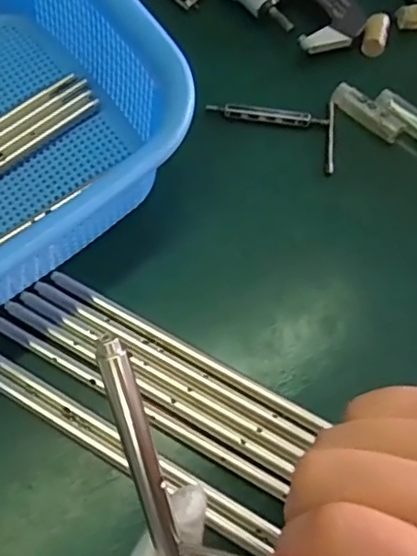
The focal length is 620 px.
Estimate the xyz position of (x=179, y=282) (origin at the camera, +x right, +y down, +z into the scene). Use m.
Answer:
(-0.016, 0.002, 0.328)

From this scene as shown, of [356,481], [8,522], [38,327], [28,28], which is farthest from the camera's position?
[28,28]

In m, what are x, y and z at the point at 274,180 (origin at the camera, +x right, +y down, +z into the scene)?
(0.037, -0.055, 0.349)

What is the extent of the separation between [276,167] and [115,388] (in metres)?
0.227

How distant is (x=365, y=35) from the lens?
0.370 meters

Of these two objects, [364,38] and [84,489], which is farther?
[364,38]

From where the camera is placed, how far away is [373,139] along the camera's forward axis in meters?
0.355

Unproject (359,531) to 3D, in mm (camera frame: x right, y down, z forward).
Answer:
(34, 58, 147)

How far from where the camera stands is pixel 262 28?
373mm

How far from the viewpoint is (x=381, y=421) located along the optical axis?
0.182 metres

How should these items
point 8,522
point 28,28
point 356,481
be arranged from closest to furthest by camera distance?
point 356,481 < point 8,522 < point 28,28

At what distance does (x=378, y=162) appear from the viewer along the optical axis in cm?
35.2

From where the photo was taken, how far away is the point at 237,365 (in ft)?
0.995

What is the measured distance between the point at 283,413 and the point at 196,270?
3.46 inches

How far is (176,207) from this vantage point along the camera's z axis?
1.138 ft

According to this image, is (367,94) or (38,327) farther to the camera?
(367,94)

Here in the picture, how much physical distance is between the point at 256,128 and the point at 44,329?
0.162 metres

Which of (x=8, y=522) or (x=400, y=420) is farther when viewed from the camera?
(x=8, y=522)

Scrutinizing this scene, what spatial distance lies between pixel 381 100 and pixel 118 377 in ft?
0.858

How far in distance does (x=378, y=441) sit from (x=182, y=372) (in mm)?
134

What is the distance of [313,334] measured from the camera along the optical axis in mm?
311

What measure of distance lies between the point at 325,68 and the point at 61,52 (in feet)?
0.517

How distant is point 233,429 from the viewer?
28.7 centimetres
